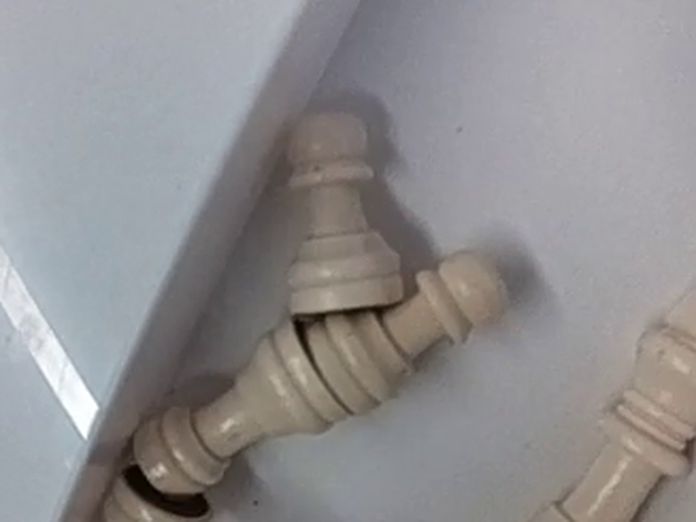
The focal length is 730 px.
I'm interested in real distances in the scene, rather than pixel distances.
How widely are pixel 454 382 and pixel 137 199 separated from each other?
5.7cm

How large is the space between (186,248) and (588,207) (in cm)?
6.0

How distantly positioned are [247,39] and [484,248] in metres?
0.047

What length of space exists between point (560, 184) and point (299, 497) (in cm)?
6.4

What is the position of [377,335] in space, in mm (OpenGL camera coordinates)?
(4, -10, -98)

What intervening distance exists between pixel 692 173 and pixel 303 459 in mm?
77

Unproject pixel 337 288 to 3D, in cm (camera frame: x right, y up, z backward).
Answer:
(-0.1, -0.4, -9.7)

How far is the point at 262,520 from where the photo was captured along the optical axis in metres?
0.113

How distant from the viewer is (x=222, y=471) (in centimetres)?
10.3

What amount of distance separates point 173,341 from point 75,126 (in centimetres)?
3.8

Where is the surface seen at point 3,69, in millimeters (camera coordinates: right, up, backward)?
(-56, 33, -109)

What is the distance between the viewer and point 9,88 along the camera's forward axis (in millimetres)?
109

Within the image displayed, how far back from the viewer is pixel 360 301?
96 mm

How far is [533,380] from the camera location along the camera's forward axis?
110mm

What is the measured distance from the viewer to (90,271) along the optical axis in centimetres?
11.1

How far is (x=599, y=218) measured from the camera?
0.354 ft

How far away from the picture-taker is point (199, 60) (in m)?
0.108

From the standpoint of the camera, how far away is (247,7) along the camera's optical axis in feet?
0.352
